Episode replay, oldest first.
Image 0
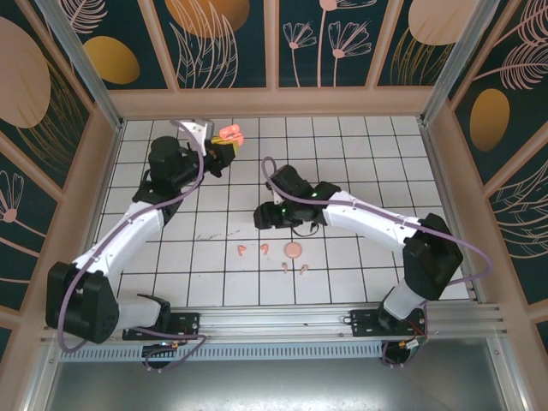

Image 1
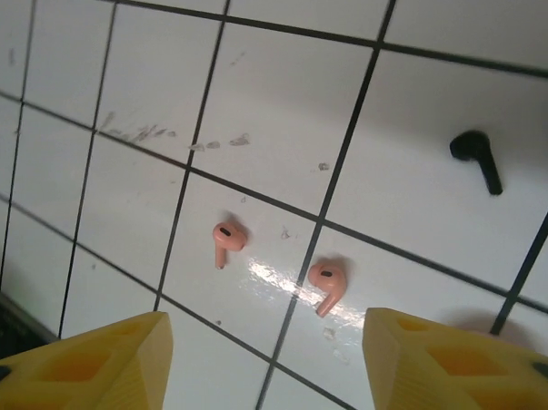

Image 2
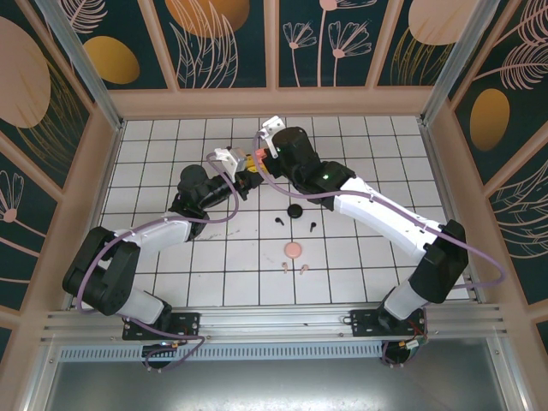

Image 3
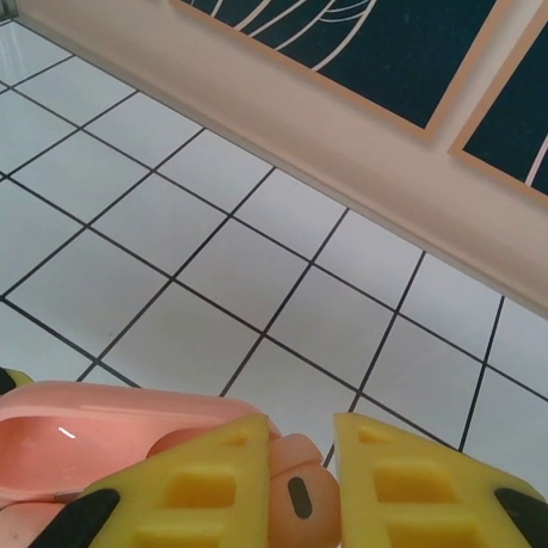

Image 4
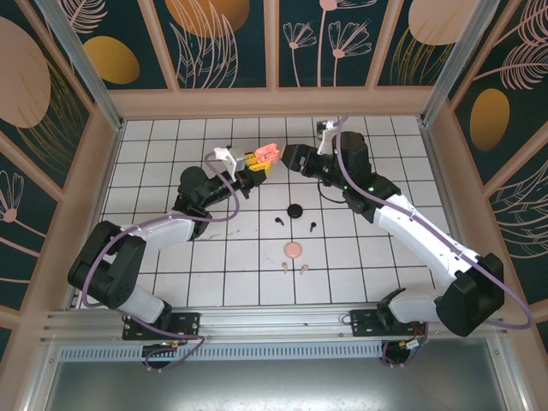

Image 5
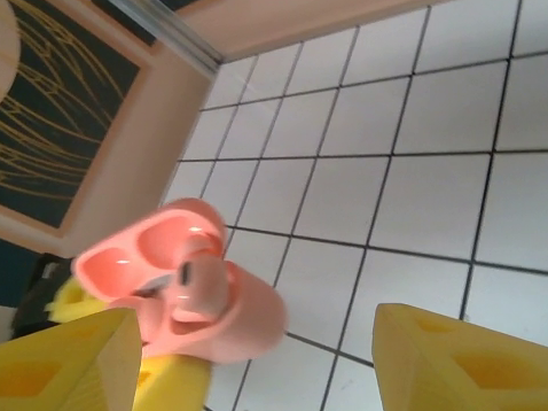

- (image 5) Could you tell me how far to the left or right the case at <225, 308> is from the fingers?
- 8 millimeters left
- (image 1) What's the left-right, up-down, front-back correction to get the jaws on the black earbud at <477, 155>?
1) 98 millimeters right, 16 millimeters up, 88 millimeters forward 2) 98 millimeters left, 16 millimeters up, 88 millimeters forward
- 1
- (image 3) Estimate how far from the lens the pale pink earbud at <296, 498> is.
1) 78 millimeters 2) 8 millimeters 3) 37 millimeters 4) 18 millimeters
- 1
